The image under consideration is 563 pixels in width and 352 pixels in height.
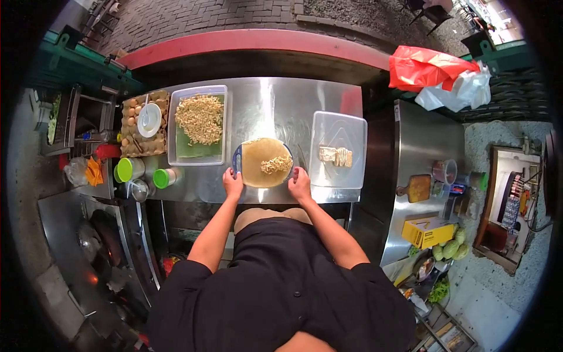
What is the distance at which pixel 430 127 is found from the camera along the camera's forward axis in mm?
909

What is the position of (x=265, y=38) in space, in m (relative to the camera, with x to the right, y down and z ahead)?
(-0.090, -0.688, 0.712)

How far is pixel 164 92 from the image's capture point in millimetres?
639

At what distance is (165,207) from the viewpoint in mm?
1558

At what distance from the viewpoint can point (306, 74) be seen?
945 millimetres

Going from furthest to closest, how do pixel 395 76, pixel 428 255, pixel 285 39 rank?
pixel 428 255
pixel 285 39
pixel 395 76

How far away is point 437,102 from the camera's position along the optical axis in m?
0.487

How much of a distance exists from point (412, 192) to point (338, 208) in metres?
0.906

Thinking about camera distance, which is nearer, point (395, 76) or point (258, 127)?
point (395, 76)

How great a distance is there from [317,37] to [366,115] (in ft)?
2.152

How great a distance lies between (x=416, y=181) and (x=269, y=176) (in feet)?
2.642

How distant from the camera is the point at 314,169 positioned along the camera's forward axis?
33.15 inches

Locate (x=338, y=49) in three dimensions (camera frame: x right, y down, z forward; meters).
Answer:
(0.289, -0.658, 0.738)

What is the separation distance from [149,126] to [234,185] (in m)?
0.494

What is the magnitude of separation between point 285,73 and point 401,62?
2.128 feet

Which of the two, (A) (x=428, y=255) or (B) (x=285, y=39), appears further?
(A) (x=428, y=255)

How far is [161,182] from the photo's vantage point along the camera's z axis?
0.689 m

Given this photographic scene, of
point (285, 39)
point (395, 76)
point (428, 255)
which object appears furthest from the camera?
point (428, 255)

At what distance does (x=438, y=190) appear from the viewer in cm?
80.9

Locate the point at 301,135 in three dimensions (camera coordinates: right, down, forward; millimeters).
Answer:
(83, -182, 800)

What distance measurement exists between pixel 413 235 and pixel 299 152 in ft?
2.510

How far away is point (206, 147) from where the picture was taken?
2.529 ft
